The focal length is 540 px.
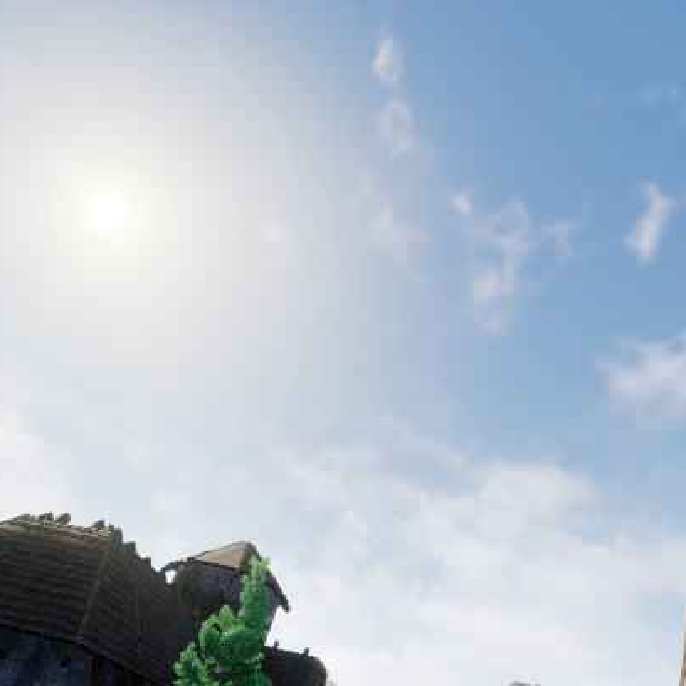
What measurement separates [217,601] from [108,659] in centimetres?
1229

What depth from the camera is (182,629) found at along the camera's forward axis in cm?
1987

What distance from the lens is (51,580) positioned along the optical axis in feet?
48.6

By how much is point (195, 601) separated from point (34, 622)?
10655mm

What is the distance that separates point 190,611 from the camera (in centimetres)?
2158

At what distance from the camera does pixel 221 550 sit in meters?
28.2

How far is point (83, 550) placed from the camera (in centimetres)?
1608

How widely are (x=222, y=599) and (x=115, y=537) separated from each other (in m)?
10.7

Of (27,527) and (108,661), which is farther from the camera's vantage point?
(27,527)

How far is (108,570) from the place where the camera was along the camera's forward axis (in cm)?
1566

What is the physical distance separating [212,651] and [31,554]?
5.71 meters

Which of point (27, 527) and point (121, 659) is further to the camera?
point (27, 527)

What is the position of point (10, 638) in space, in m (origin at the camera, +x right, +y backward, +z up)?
(-7.48, -13.07, -6.90)

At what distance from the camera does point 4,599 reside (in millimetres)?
14139

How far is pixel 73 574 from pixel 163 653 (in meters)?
4.71

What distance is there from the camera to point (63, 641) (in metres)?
12.9

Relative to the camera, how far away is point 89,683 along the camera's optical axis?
14194 millimetres

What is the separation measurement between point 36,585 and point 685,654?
49.4ft

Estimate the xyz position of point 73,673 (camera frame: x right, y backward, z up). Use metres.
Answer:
(-6.45, -13.58, -8.19)

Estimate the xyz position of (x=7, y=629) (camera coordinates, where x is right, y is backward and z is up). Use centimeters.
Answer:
(-780, -1352, -693)
